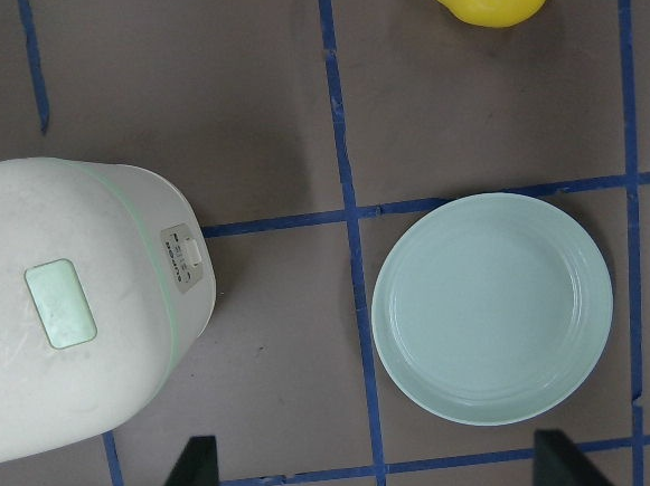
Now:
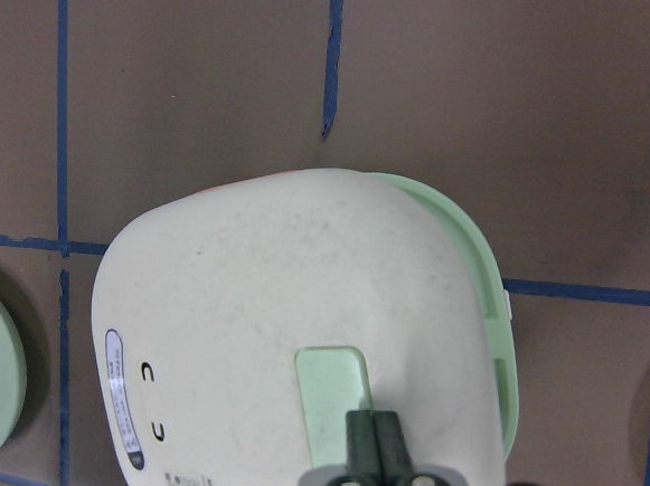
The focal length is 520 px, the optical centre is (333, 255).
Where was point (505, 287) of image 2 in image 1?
[226, 231]
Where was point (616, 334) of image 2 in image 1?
[315, 249]
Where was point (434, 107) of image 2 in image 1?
[133, 92]
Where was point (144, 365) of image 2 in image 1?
out of view
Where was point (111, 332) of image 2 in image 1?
out of view
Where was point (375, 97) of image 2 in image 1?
[80, 90]
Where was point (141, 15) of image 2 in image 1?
out of view
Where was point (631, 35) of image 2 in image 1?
[270, 12]
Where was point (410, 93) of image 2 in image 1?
[109, 82]
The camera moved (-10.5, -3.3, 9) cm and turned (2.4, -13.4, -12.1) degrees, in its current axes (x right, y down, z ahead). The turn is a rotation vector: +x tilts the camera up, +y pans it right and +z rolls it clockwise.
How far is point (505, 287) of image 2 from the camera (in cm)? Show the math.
Same point in image 1: (226, 231)
Lens distortion: small
Without the rotation = (226, 231) rotated by (-2.4, 13.4, 12.1) degrees = (353, 244)
Disparity in x = 353 − 505 = -152 px
Pixels from centre = 353 − 333 = 20 px
Depth = (focal length × move right − pixels from centre × move ahead) / disparity = (520 × (-10.5) − 20 × 9) / (-152) = (-5460 − 180) / (-152) = -5640 / (-152) = 37.1 cm
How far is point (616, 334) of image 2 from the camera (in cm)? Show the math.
Same point in image 1: (315, 249)
Lens distortion: small
Without the rotation = (315, 249) rotated by (-2.4, 13.4, 12.1) degrees = (436, 280)
Disparity in x = 436 − 616 = -180 px
Pixels from centre = 436 − 333 = 103 px
Depth = (focal length × move right − pixels from centre × move ahead) / disparity = (520 × (-10.5) − 103 × 9) / (-180) = (-5460 − 927) / (-180) = -6387 / (-180) = 35.5 cm
